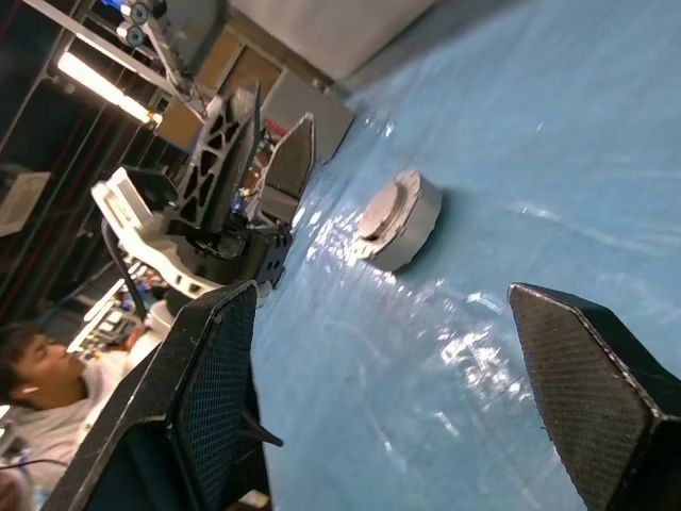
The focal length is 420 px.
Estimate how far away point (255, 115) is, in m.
0.188
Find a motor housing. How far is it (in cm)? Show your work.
Position in the image: (401, 225)
Endpoints: (366, 261), (429, 182)
Span in the image = sqrt((429 - 366)^2 + (261 - 182)^2) = 101 px
Physical span ≈ 8.7 cm
Depth = focal length * physical span / span in the image = 420 * 8.7 / 101 = 36.2 cm
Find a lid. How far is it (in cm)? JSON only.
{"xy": [386, 200], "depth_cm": 37.8}
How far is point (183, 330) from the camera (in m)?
0.074
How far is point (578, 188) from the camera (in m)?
0.248
